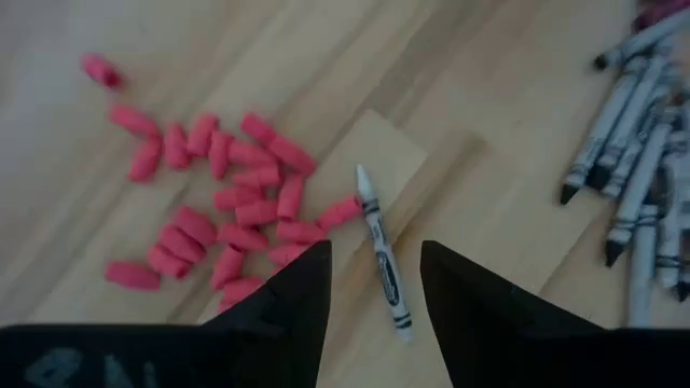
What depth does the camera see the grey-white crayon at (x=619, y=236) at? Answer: 18 centimeters
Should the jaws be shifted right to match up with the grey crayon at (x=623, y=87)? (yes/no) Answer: yes
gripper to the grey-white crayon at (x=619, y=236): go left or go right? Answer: right
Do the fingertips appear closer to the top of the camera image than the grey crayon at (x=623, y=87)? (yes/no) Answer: no
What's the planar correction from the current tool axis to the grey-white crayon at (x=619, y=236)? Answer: 13 centimeters right; 3 centimeters down
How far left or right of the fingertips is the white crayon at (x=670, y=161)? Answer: 16 centimeters right
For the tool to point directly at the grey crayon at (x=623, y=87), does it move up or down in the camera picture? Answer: up
